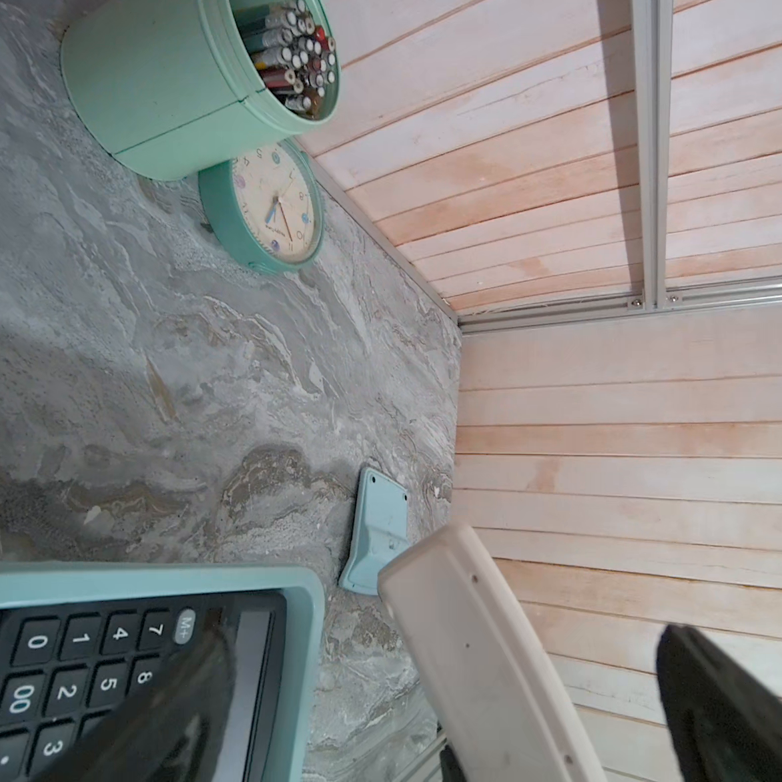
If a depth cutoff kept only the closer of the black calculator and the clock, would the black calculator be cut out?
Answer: no
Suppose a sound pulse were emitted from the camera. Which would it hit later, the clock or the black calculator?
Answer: the clock
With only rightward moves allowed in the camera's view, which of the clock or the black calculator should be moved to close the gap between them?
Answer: the black calculator
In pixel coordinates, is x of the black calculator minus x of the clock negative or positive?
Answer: negative
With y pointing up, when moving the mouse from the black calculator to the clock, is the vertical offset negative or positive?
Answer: positive
